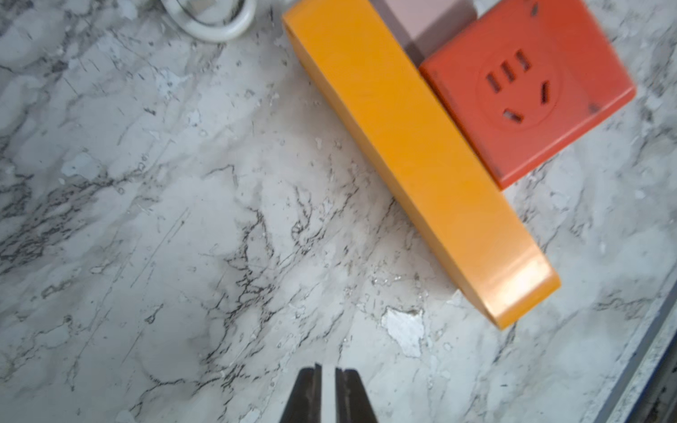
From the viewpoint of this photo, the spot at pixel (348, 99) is 12.3 centimetres away.
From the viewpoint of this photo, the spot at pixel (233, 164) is 16.2 centimetres away.
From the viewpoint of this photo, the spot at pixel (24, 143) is 14.5 centimetres away.
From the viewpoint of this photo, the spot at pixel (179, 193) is 15.6 centimetres away.
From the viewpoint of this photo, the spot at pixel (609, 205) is 20.1 centimetres away.
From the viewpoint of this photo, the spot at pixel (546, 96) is 12.1 centimetres away.
